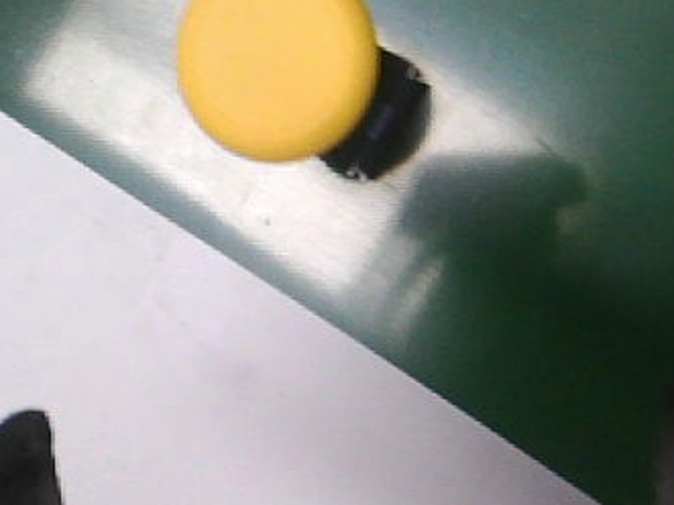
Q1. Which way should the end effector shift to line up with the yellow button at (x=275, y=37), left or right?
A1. Hmm, left.

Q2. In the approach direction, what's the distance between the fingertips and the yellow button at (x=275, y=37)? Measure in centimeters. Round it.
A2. 4 cm more.

